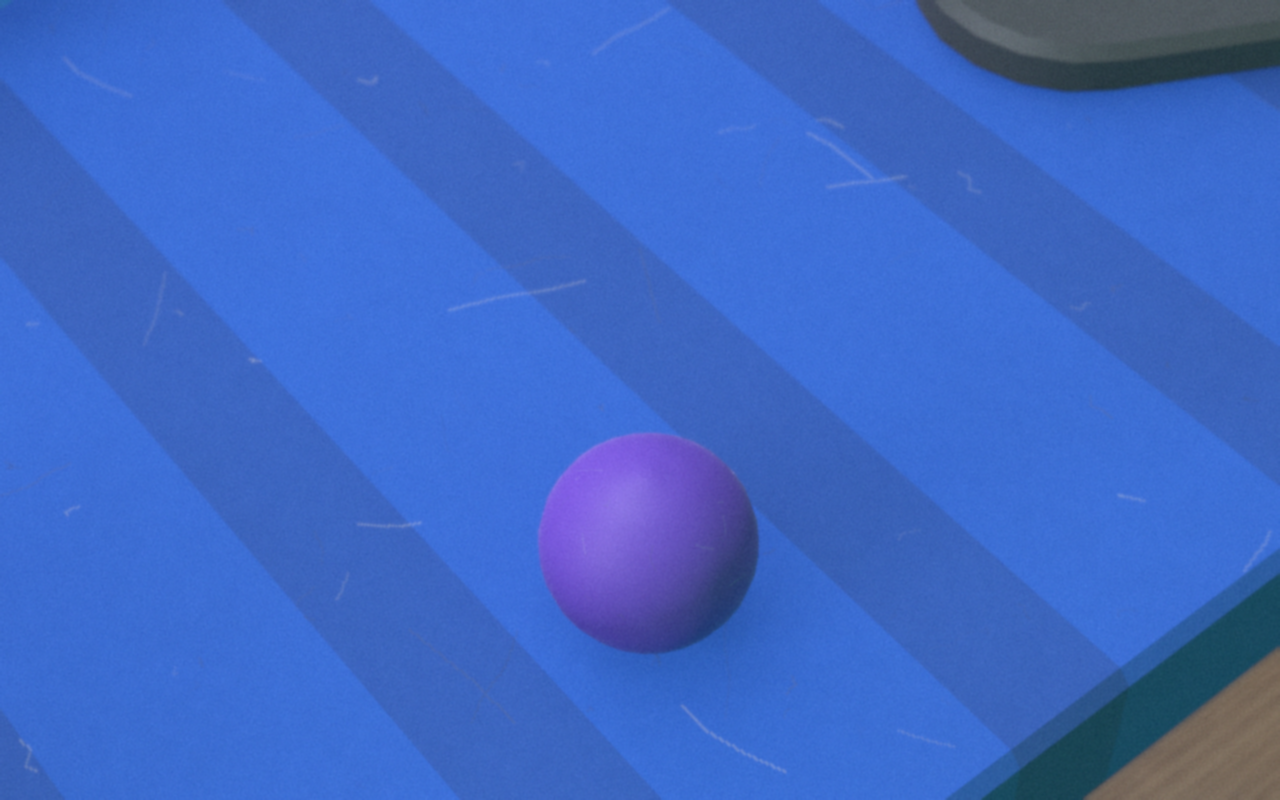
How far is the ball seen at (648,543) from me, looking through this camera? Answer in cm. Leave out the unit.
27.0
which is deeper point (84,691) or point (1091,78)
point (1091,78)
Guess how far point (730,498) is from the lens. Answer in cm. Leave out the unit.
27.6
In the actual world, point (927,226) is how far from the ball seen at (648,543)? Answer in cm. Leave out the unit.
9.2
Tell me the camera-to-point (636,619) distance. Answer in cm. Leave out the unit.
27.3
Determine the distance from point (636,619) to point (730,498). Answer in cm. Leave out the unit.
1.9
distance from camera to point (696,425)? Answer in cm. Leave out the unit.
31.4
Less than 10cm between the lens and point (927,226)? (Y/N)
N
